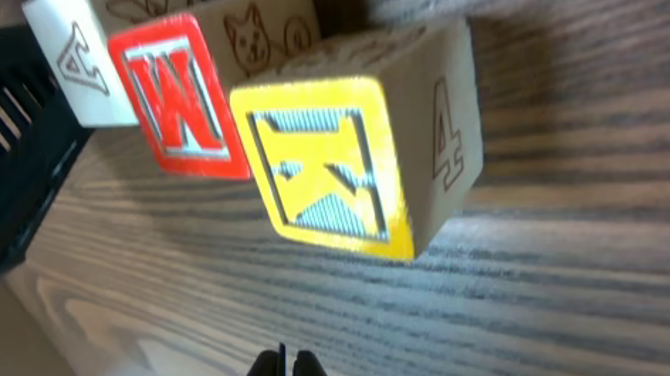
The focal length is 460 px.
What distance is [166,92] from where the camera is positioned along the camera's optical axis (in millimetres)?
83

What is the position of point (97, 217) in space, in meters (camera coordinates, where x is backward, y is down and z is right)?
(-0.220, 0.015, -0.120)

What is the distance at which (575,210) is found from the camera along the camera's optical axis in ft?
0.281

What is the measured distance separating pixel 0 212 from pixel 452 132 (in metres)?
0.106

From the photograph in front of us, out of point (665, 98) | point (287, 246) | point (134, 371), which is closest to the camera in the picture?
point (665, 98)

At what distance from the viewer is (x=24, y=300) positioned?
475 millimetres

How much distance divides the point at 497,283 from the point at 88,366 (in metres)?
0.490

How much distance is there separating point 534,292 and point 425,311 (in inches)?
1.17

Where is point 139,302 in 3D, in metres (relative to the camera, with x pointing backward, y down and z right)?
(-0.249, 0.065, -0.111)

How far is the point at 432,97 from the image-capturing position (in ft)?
0.229

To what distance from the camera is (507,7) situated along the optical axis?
7.5 centimetres

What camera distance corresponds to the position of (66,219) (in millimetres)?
248

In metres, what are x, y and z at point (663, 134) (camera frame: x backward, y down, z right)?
(-0.073, -0.008, 0.048)

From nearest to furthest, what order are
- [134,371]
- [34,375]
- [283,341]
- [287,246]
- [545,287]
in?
[545,287]
[287,246]
[283,341]
[134,371]
[34,375]

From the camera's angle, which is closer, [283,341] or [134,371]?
[283,341]

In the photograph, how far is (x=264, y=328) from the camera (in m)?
0.178

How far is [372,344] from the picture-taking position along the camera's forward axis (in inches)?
5.55

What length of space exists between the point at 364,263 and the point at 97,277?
21.9 cm

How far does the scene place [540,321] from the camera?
0.335 ft

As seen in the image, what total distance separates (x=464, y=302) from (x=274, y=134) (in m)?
0.066

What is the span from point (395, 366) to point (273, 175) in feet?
0.292

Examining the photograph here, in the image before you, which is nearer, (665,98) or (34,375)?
(665,98)
